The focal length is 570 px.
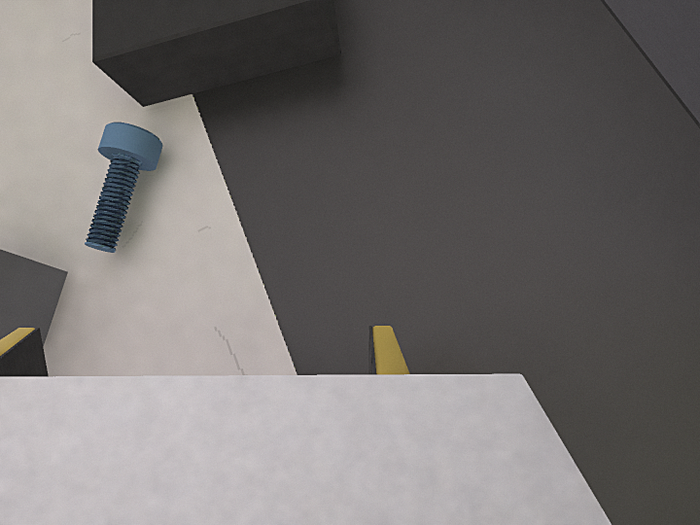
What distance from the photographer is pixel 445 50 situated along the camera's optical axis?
0.614 feet

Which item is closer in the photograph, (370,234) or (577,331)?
(577,331)

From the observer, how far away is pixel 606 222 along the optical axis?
162mm

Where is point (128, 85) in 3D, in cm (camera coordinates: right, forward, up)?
(-7.5, 19.5, 6.0)

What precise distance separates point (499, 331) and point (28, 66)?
20.6cm

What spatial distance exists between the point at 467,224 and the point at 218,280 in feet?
0.263

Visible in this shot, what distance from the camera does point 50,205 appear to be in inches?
8.18

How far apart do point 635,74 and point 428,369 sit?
0.107 m

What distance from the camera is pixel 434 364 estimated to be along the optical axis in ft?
0.534

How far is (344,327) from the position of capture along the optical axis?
17.2 cm

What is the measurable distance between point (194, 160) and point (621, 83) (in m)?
0.138

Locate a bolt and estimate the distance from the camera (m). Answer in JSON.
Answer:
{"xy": [116, 193], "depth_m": 0.186}

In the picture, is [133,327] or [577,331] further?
[133,327]

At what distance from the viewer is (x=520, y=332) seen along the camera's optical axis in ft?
0.524

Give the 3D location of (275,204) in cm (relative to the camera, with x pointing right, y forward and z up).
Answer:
(-2.4, 18.7, 1.9)

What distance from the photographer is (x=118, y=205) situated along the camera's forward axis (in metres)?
0.187

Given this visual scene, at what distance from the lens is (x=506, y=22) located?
18.4cm

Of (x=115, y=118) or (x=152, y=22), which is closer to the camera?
(x=152, y=22)
